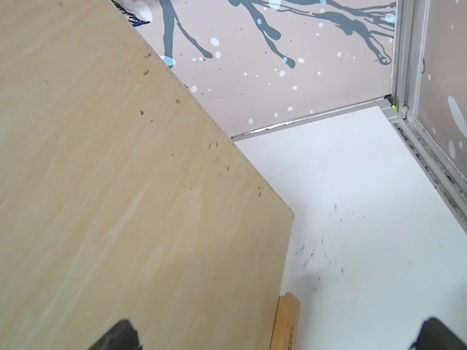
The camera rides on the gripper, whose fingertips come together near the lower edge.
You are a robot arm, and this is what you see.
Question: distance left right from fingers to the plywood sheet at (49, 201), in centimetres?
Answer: 12.4 cm left

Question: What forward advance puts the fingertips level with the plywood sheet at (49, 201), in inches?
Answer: approx. 3.0 in

